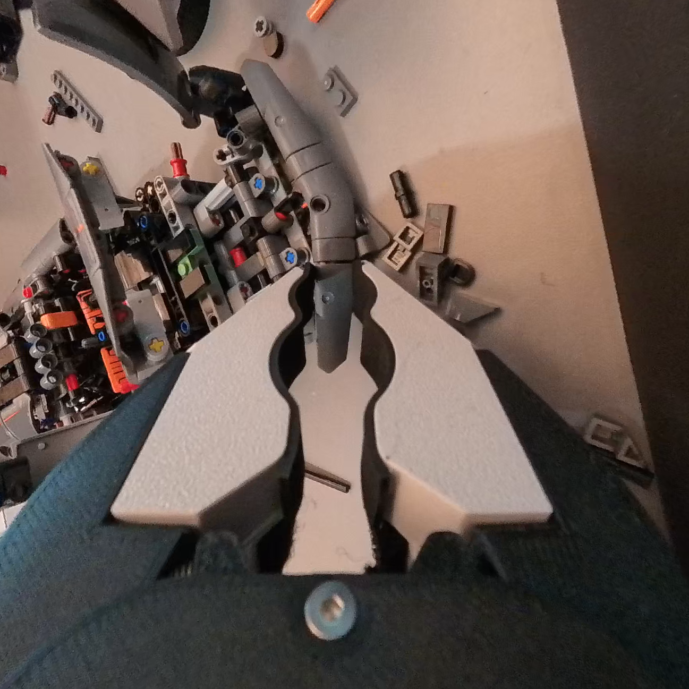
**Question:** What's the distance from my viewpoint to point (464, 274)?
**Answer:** 0.137 meters

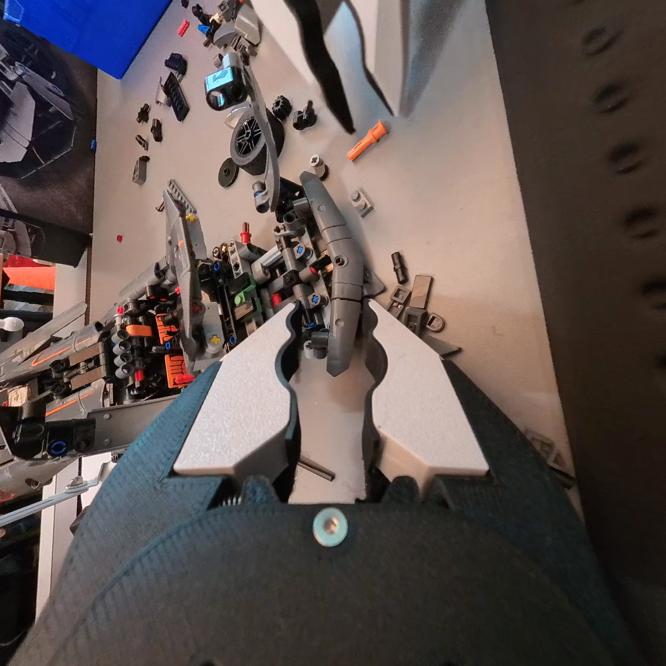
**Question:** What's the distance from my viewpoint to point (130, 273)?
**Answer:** 0.325 meters

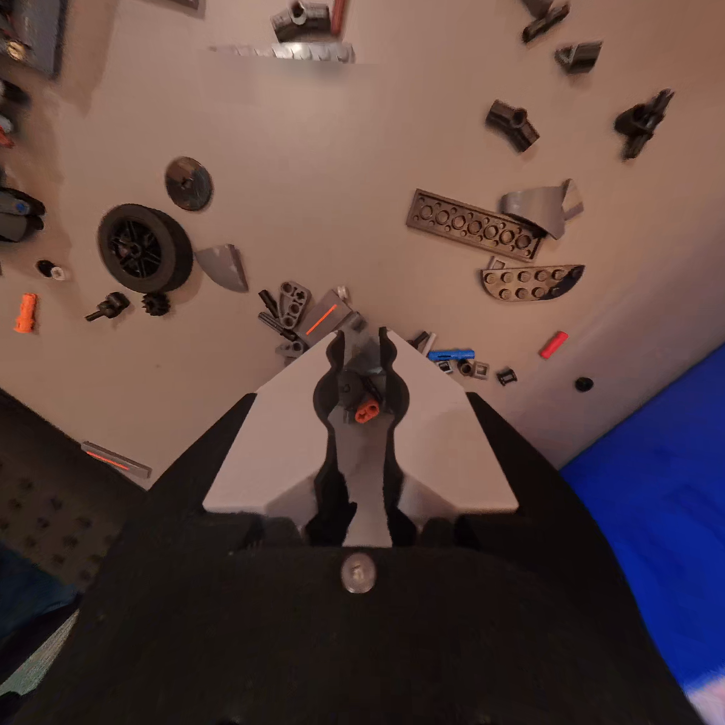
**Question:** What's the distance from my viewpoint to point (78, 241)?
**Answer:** 0.170 meters

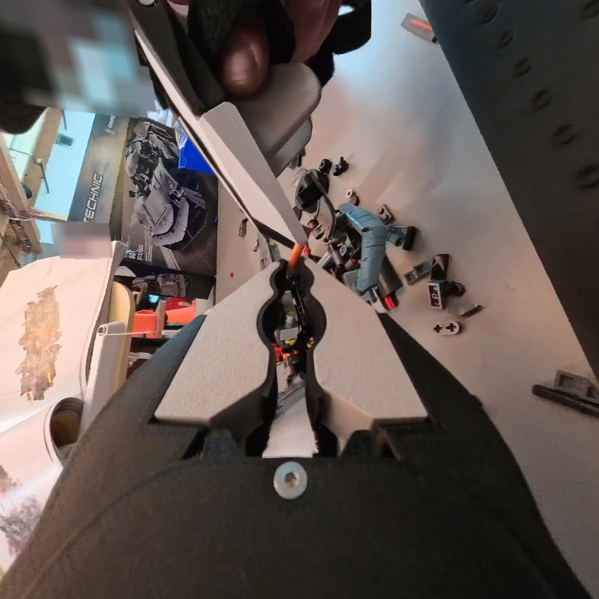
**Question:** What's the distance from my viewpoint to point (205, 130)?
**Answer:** 0.105 meters

